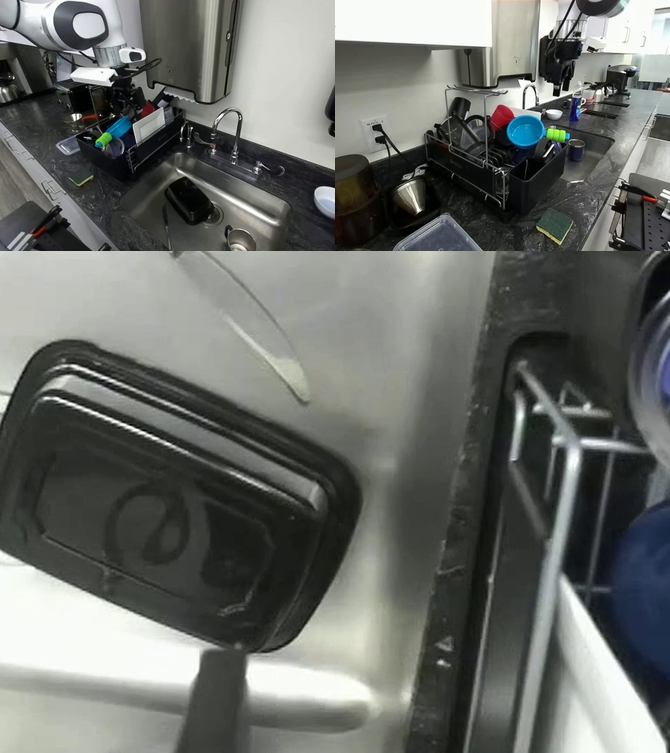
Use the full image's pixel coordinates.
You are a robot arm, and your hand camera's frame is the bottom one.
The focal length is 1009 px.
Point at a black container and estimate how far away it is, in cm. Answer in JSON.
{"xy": [164, 498], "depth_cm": 59.1}
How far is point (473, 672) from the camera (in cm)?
51.2
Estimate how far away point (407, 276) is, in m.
0.57
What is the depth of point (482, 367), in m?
0.46
